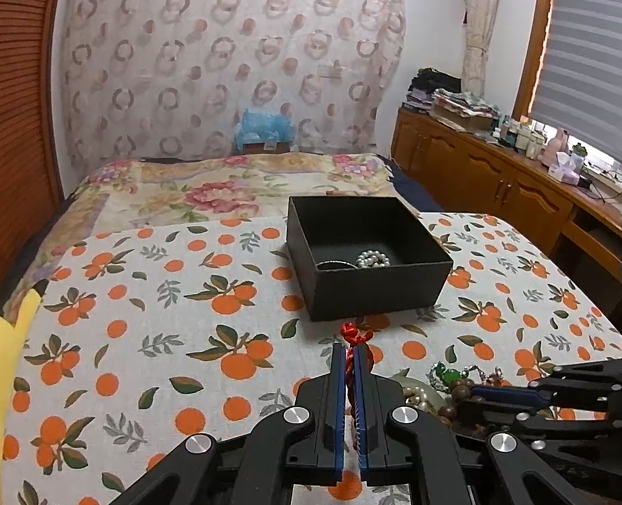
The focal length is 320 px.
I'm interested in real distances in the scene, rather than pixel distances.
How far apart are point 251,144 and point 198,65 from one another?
0.66 m

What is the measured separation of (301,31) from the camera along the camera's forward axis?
1688 millimetres

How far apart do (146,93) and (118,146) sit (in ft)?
1.28

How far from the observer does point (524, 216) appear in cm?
123.9

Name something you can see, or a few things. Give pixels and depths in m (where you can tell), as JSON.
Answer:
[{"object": "red cord bracelet", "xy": [354, 336]}, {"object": "pearl string", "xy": [373, 260]}, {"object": "orange-print cloth", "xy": [145, 326], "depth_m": 0.242}, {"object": "wooden cabinet", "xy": [504, 173], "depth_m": 1.345}, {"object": "floral bed", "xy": [227, 183], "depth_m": 1.208}]

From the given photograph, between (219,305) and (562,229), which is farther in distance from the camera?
(562,229)

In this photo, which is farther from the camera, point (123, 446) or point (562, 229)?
point (562, 229)

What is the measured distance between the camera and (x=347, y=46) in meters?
1.78

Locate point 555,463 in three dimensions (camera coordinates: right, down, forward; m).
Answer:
(0.112, 0.099, 0.088)

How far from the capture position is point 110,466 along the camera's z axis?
139mm

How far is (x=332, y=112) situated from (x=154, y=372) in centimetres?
213.1

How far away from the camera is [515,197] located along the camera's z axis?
1.28 meters

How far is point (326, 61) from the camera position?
6.018ft

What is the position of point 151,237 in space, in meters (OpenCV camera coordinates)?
(-0.194, -0.021, 0.347)

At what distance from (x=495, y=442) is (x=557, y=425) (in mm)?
114

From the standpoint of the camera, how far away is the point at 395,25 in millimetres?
1739

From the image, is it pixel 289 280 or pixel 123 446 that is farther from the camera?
pixel 289 280

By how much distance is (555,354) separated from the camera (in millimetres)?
243
